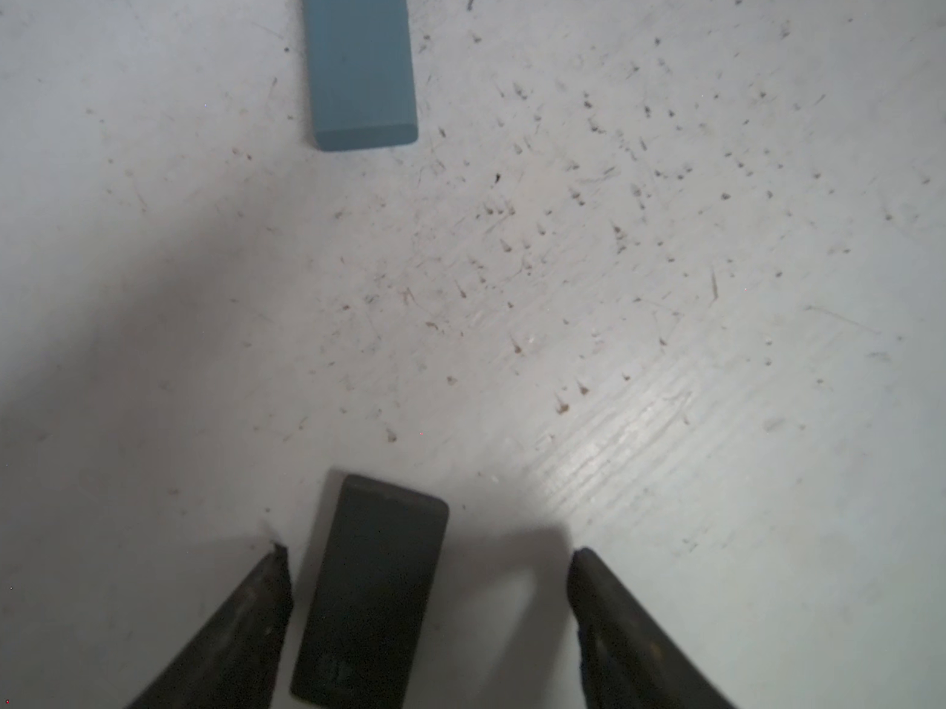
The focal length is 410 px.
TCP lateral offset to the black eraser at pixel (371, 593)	Left by 1.2 centimetres.
